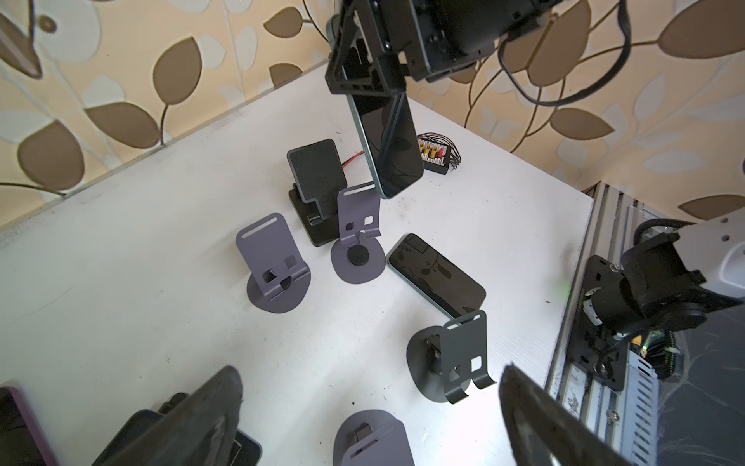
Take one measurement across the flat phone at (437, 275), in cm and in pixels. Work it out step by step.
Actual span ~ 6.9 cm
Edge pixels: (422, 294), (450, 261)
Apparent span = sqrt((450 - 422)**2 + (294 - 261)**2) = 43 px
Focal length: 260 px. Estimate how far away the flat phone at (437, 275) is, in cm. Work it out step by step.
Depth = focal length * actual span / apparent span = 260 * 6.9 / 43 = 41.7 cm
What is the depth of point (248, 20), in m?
0.51
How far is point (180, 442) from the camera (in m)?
0.07
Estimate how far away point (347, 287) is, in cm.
37.7
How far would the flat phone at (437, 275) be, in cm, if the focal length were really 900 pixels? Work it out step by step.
Depth = focal length * actual span / apparent span = 900 * 6.9 / 43 = 144.4 cm
